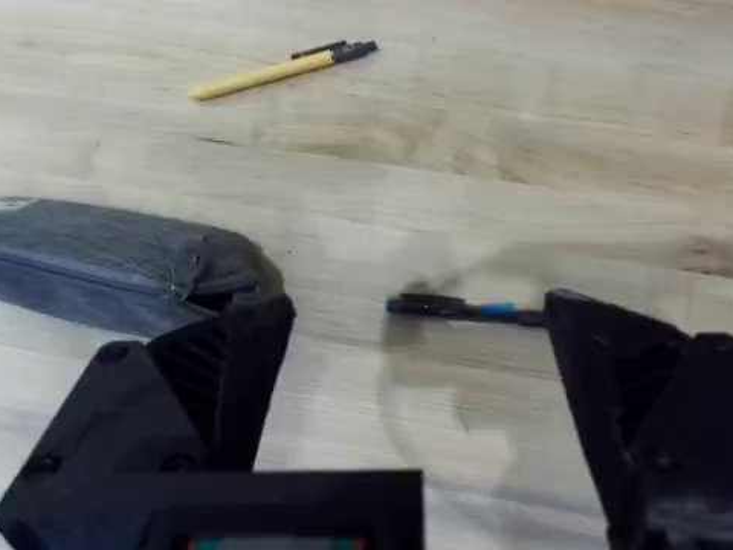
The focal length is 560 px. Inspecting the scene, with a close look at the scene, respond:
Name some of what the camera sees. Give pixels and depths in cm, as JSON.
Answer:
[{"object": "bag", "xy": [87, 262], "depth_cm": 34.8}, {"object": "black pen", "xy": [463, 307], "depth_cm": 39.1}]

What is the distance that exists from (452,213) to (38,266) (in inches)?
10.44

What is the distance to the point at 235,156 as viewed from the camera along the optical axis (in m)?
0.43

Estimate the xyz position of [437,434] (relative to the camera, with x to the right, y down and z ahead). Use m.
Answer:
(0.051, 0.114, 0.398)

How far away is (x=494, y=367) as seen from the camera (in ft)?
1.28

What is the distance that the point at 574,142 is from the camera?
1.262 ft

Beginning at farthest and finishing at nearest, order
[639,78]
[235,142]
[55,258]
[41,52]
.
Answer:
[41,52] > [235,142] > [639,78] > [55,258]

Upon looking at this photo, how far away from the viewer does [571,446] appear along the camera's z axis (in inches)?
14.97

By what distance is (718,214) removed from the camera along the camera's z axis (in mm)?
366

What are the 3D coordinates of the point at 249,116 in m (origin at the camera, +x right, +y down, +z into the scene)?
(-0.087, -0.119, 0.429)

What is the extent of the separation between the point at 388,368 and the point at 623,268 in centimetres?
18.1

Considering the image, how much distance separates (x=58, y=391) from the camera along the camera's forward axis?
0.45 m

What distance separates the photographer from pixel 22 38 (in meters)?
0.47

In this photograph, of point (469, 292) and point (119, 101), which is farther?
point (119, 101)

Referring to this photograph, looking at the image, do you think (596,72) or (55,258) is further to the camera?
(596,72)

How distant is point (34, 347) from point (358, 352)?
0.25 m

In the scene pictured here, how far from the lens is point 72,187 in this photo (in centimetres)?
45.3
